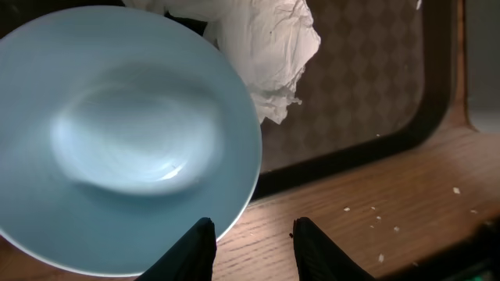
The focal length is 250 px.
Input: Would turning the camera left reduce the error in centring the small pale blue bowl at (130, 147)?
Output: yes
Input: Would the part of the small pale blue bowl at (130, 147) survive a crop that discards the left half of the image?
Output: no
